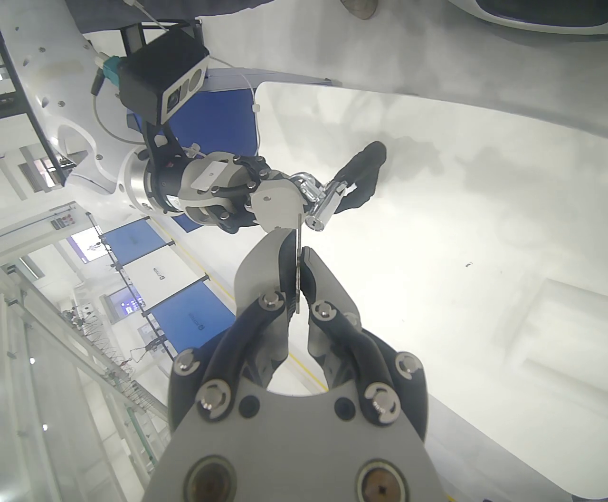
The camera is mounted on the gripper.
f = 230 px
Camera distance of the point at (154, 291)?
The depth is 3.88 meters.
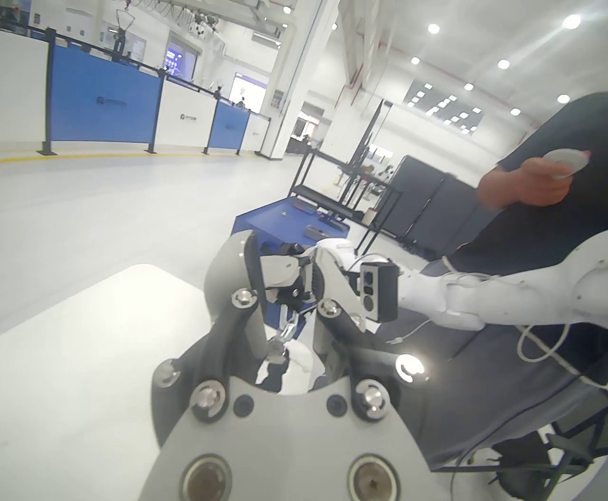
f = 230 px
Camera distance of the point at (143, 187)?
The depth is 2.48 meters.
